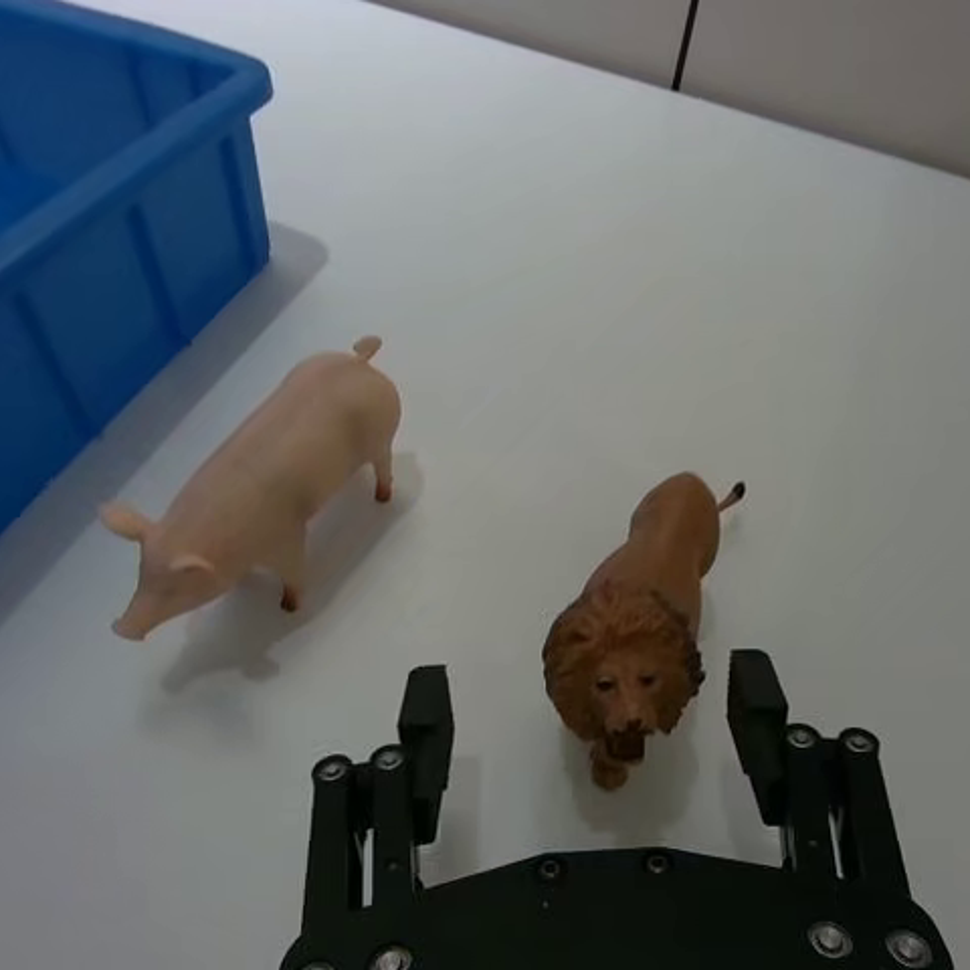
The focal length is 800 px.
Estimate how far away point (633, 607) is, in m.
0.167
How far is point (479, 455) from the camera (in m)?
0.263
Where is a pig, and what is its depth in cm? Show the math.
Position in the image: (269, 496)
Endpoints: (115, 619), (401, 411)
Size in pixels = √((401 - 115)² + (619 - 411)²) = 354 px
Physical size ≈ 8.6 cm
Distance = focal length × physical size / size in pixels = 800 × 8.6 / 354 = 19.4 cm
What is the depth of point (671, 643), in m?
0.165
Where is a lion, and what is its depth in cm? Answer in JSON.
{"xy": [655, 576], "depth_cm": 17.5}
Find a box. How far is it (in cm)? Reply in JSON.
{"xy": [128, 170], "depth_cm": 22.0}
